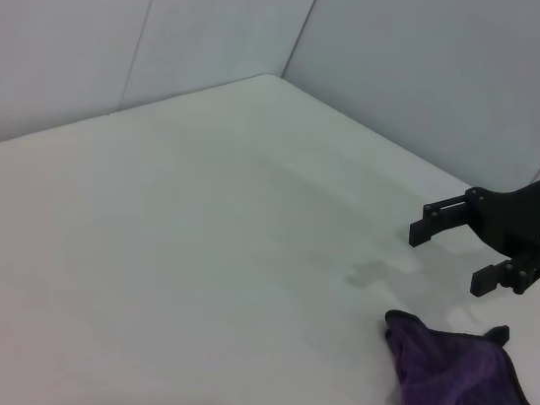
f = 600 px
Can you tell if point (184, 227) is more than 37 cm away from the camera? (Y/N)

Y

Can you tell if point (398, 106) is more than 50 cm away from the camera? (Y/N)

Y

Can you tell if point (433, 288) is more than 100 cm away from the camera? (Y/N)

N

